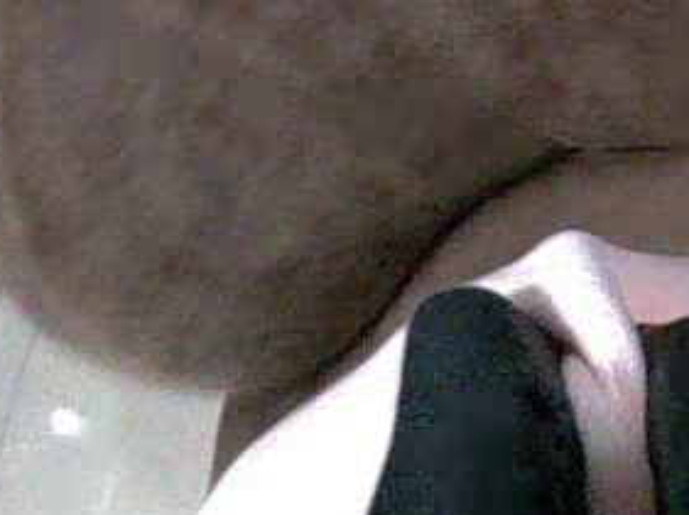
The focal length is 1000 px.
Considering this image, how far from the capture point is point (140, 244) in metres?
0.549

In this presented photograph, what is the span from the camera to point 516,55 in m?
0.494

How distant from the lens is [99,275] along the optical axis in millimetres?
555

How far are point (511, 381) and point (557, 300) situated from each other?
0.68 inches

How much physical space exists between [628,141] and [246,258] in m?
0.225

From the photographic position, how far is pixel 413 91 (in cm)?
52.6

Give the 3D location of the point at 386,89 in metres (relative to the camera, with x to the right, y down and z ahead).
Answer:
(0.023, -0.088, 0.524)

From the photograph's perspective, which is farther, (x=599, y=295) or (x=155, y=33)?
(x=155, y=33)

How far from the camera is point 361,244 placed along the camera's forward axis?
23.55 inches

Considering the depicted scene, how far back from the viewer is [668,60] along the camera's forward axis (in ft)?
1.501

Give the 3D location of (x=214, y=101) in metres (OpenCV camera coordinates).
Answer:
(-0.063, -0.078, 0.519)

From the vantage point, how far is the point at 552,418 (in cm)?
7.1

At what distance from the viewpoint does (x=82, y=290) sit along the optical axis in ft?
1.833

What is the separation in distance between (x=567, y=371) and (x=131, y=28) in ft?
1.481

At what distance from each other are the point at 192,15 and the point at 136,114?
2.28 inches

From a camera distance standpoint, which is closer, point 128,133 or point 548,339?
point 548,339

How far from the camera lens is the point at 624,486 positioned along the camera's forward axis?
0.232 ft

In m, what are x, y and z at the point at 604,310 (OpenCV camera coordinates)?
(0.023, 0.005, 0.085)

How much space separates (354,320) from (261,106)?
0.167 meters

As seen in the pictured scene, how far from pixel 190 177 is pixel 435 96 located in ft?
0.441

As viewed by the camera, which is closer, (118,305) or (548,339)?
(548,339)
